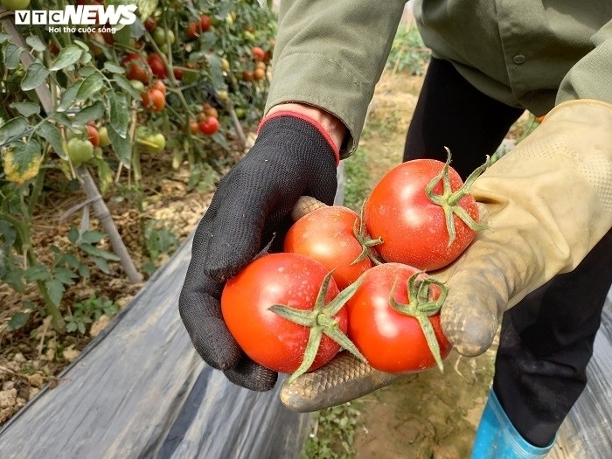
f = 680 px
lens-to-tomato cluster at <360, 278> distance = 392 millimetres.
distance from camera to the green calyx on tomato at <320, 323> = 384 millimetres.
depth reading for the black knit glove at <249, 231> = 416 millimetres.
farther from lens, point <562, 26> or the ripe tomato at <269, 324> = Point <562, 26>.
point <391, 242>-point <555, 3> closer to camera = Point <391, 242>.
